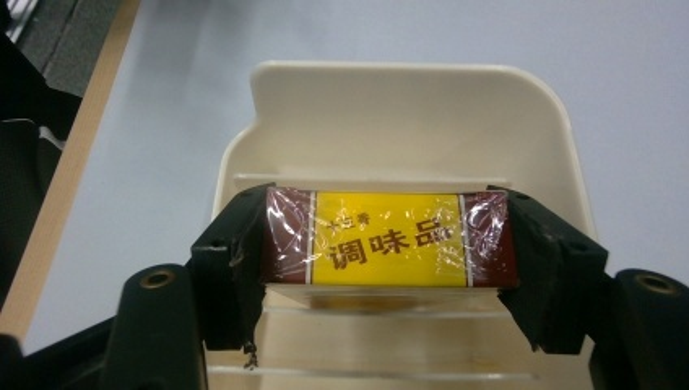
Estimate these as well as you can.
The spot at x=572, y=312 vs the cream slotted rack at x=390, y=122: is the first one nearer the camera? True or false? true
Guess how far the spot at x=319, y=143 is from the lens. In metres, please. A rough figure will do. 0.18 metres
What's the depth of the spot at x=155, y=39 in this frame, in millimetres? 260 millimetres
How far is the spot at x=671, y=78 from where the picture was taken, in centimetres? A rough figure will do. 25 centimetres
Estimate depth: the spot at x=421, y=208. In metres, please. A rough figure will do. 0.08 metres
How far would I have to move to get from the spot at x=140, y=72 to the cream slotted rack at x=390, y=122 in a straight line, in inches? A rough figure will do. 8 inches
